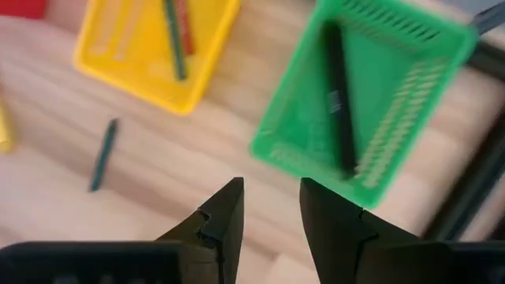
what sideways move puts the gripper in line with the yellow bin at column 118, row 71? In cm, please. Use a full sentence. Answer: The arm's lateral step to align the jaws with the yellow bin at column 118, row 71 is 13.9 cm left.
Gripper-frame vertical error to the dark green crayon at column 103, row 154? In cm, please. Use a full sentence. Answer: In the end effector's frame, the vertical correction needed to align with the dark green crayon at column 103, row 154 is 5.7 cm down.
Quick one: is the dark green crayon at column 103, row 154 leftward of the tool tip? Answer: Yes
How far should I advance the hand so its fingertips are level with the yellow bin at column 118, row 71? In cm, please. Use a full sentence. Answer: Depth-wise, along the approach, the yellow bin at column 118, row 71 lies in front of the fingers by 16.2 cm.
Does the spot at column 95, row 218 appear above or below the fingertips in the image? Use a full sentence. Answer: The spot at column 95, row 218 appears below the fingertips in the image.
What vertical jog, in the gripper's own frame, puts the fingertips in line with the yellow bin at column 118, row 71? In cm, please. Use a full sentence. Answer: The gripper's vertical error to the yellow bin at column 118, row 71, expressed in its own frame, is 3.4 cm up.
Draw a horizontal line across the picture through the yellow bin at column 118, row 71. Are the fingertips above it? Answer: No.
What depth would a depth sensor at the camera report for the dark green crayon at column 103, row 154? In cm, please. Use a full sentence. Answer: The distance between the lens and the dark green crayon at column 103, row 154 is 28.7 cm.
